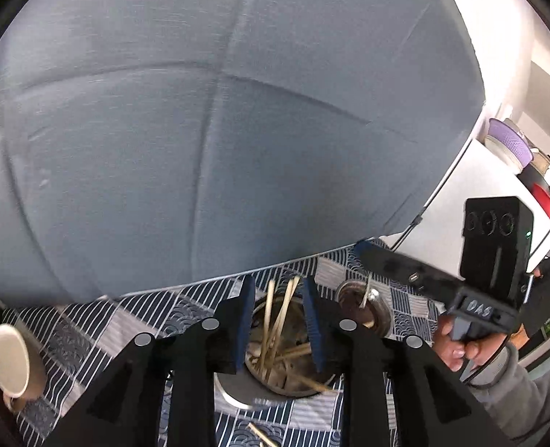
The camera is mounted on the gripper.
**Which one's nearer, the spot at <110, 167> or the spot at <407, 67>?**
The spot at <110, 167> is closer.

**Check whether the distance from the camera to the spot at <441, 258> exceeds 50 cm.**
yes

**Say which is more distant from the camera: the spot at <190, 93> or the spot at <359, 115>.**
My answer is the spot at <359, 115>.

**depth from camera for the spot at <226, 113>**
Estimated at 17.9 cm.

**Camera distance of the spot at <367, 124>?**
Around 26.6 cm.

